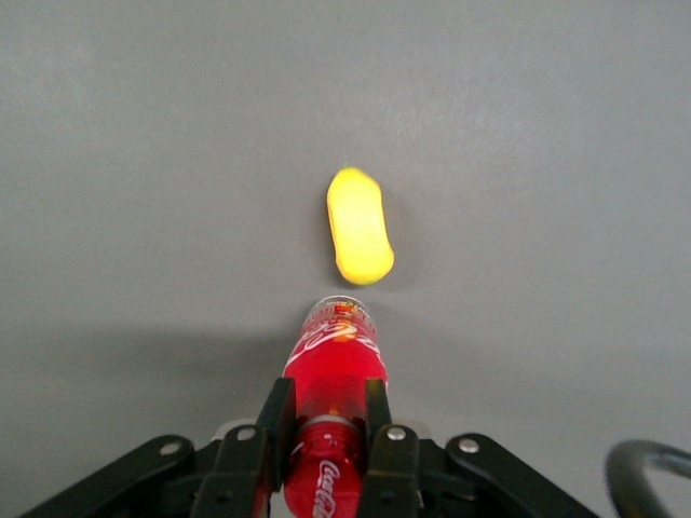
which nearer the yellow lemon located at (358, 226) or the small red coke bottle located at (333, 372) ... The small red coke bottle
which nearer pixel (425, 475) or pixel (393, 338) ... Pixel (425, 475)
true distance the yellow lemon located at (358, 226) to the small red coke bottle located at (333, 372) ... 13 centimetres
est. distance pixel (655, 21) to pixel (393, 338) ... 33 centimetres
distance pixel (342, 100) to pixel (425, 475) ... 29 centimetres
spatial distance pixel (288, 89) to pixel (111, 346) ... 25 centimetres
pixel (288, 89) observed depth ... 32 centimetres
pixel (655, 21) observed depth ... 33 centimetres
